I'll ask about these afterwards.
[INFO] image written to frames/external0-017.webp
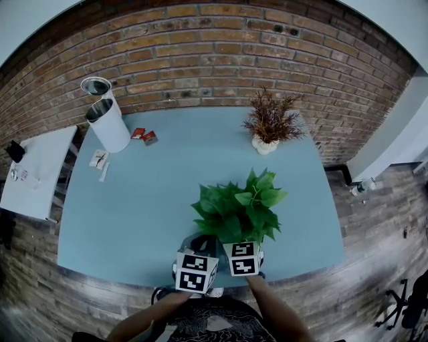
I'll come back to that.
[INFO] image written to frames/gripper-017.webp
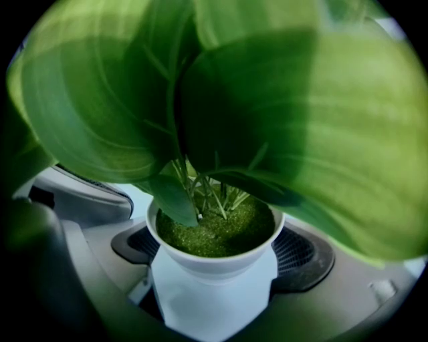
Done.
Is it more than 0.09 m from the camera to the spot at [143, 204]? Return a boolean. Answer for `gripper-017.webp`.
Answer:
True
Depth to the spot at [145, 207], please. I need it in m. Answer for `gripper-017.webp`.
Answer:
~0.212 m.
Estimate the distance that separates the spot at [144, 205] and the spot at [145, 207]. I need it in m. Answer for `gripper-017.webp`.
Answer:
~0.012 m.
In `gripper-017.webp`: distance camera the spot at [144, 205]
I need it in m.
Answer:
~0.221 m.
